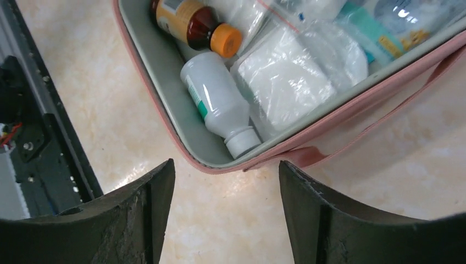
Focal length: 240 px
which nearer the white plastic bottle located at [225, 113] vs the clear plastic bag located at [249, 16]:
The white plastic bottle.
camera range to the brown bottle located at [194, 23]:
21.6 cm.
